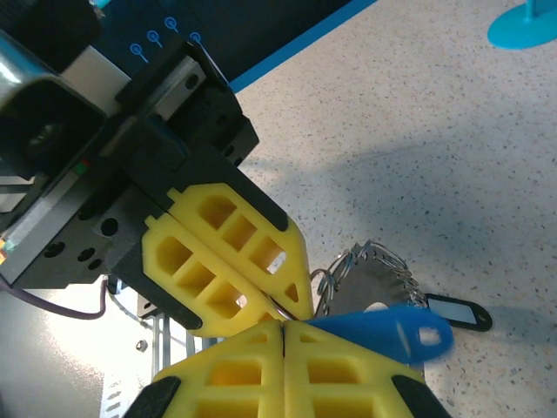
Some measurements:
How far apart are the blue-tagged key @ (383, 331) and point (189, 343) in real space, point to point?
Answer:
Approximately 28.2 cm.
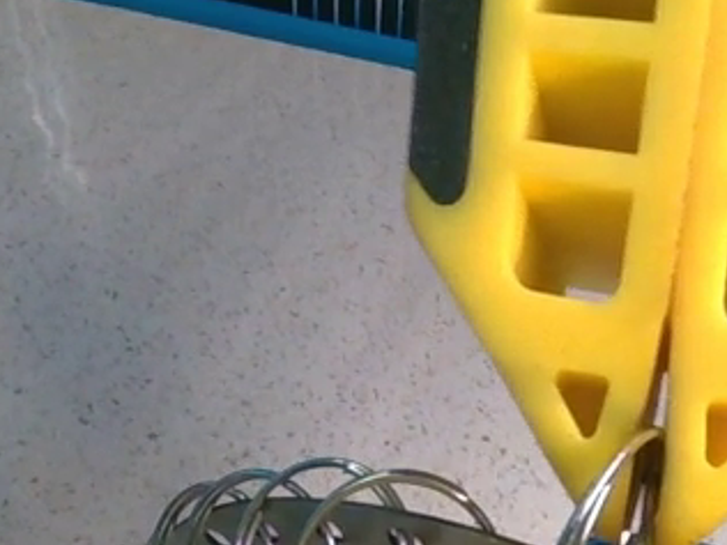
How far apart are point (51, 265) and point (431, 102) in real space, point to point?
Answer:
Approximately 44.1 cm.
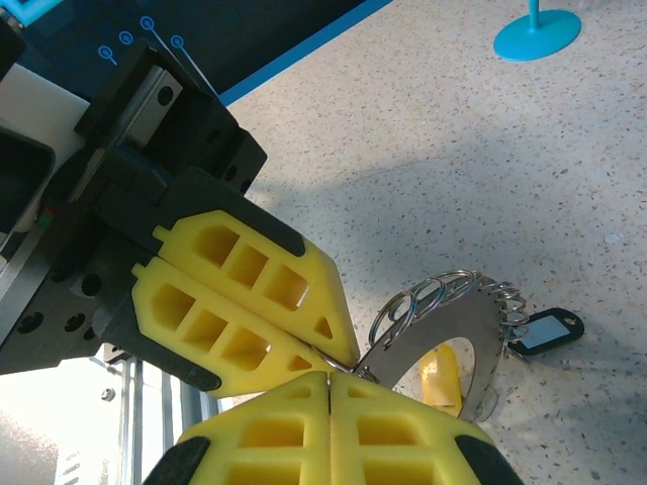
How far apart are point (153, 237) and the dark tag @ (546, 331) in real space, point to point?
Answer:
Approximately 21.4 cm.
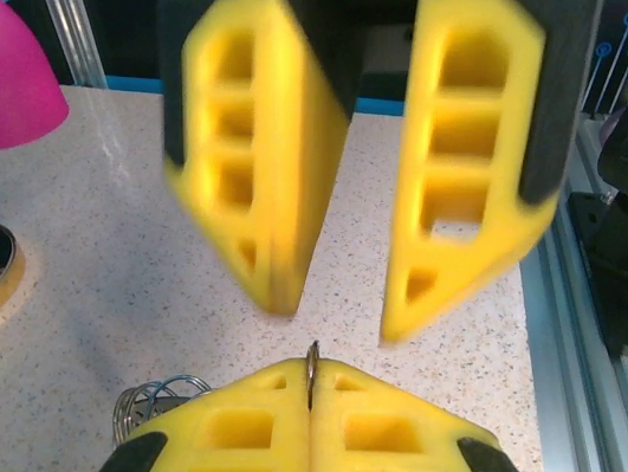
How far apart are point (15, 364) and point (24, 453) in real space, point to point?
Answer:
Approximately 7.6 cm.
